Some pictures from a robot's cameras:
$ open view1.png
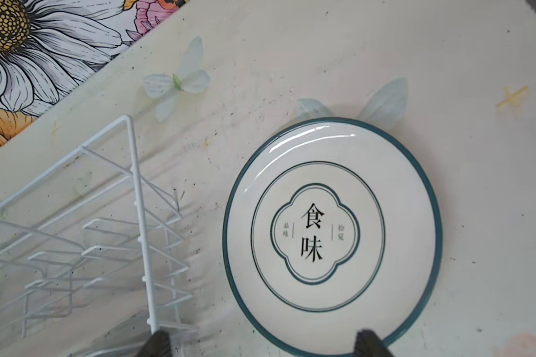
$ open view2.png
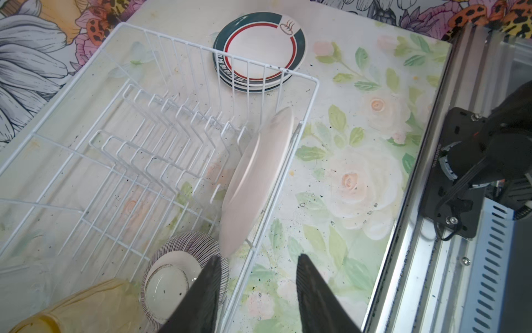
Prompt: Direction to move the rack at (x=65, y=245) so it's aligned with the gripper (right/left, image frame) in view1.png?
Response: right

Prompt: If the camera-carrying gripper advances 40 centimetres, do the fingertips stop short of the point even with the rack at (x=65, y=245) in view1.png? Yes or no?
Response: no

